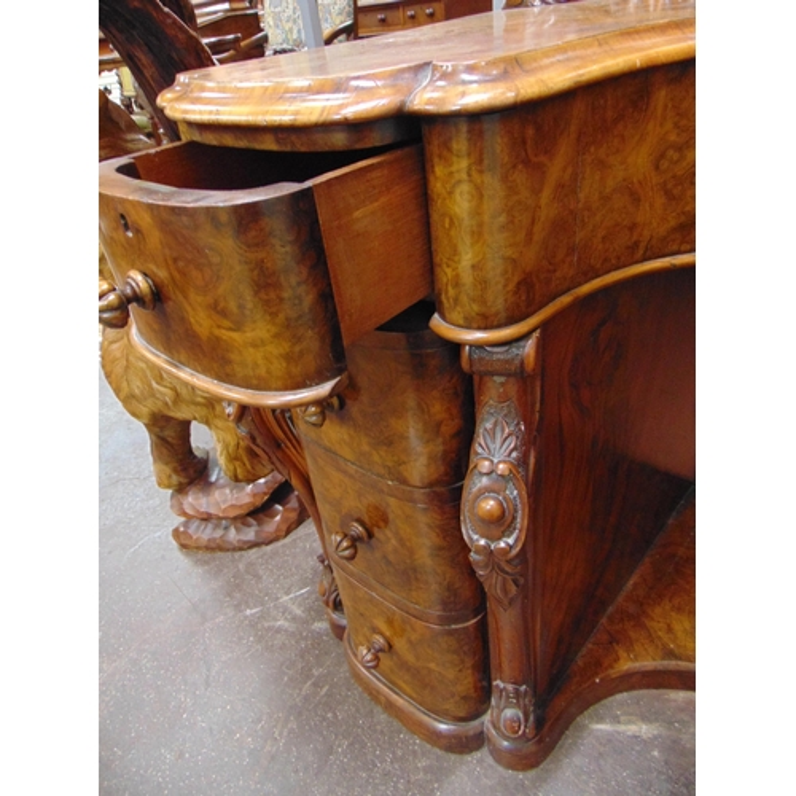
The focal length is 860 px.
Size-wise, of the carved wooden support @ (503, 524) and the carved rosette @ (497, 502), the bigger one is the carved wooden support.
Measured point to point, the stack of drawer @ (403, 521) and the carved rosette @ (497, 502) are 206 mm apart.
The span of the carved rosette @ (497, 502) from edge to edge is 78 mm.
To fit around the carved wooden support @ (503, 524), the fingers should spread 82 mm.
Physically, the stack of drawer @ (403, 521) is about 606 mm in length.
